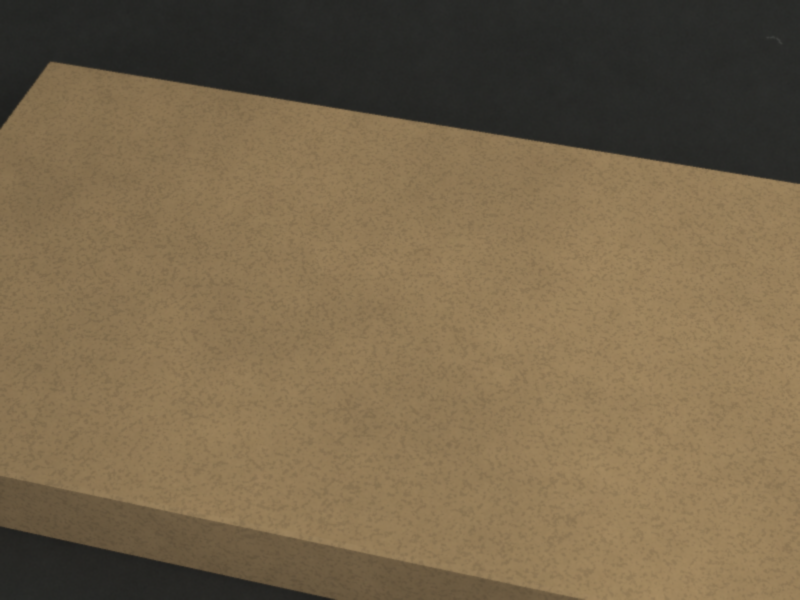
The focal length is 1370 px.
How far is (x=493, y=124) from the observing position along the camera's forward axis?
15.71 inches

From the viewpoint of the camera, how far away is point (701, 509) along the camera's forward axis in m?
0.276

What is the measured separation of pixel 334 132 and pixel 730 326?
0.116 m

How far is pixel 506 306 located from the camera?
316mm

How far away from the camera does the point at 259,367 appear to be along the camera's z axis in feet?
0.986

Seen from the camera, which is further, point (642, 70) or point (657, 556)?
point (642, 70)

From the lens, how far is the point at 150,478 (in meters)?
0.278

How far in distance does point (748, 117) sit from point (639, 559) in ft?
0.597

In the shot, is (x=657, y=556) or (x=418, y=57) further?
(x=418, y=57)

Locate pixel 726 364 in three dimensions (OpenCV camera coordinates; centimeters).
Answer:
(7.3, 1.4, 30.5)

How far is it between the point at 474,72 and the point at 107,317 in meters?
0.158

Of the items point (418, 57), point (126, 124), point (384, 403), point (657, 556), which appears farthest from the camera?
point (418, 57)

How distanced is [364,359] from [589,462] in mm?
55

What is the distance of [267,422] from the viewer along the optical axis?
28.9cm

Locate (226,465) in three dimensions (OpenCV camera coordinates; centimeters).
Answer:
(-3.6, 3.4, 28.1)

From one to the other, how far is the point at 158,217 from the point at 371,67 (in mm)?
109

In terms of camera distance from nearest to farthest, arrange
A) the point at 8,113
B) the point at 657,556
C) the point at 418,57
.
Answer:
the point at 657,556
the point at 8,113
the point at 418,57

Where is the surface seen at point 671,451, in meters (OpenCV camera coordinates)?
(0.057, 0.032, 0.287)

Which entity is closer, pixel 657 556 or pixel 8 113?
pixel 657 556

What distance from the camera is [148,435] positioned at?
0.939ft

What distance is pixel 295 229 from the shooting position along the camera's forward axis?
13.13 inches

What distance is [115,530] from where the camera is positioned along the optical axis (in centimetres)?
28.3

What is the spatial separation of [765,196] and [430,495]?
130 mm
